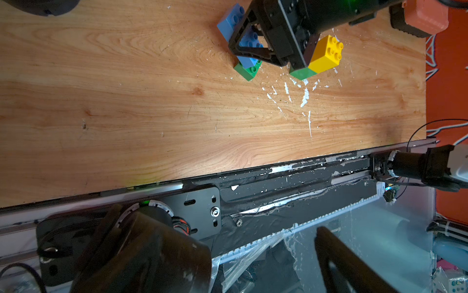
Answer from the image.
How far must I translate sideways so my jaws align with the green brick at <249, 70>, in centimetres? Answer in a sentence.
For the fingers to line up with the green brick at <249, 70>, the hand should shift 2.0 centimetres to the right.
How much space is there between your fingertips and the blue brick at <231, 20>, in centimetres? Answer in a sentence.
The distance separating the blue brick at <231, 20> from the fingertips is 23.1 centimetres.
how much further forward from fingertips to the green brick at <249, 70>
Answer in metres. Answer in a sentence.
Measured along the approach axis, the fingertips are short of the green brick at <249, 70> by 0.203 metres.
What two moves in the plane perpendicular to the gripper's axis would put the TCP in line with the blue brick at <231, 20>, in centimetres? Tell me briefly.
You'd move 0.6 centimetres to the left and 12.4 centimetres up.
